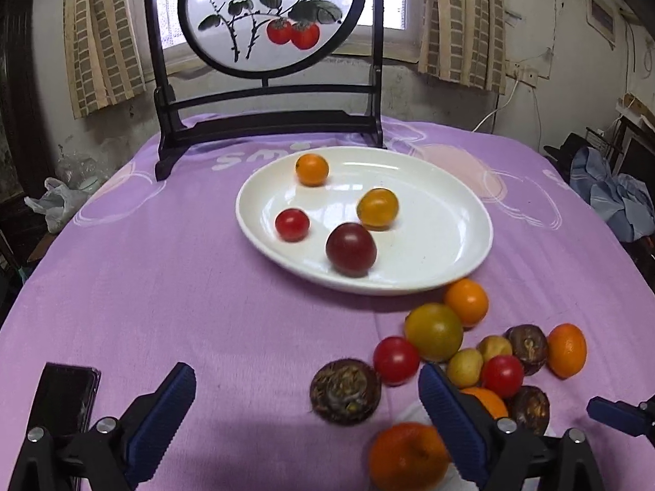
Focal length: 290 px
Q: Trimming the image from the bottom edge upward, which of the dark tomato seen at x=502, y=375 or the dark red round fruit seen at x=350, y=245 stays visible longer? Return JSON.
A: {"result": "the dark red round fruit"}
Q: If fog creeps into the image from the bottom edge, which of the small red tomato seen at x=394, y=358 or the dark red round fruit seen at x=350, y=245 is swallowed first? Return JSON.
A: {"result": "the small red tomato"}
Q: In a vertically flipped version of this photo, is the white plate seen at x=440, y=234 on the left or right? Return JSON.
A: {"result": "right"}
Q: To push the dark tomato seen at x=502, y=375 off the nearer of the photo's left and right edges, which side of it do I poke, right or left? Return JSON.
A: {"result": "left"}
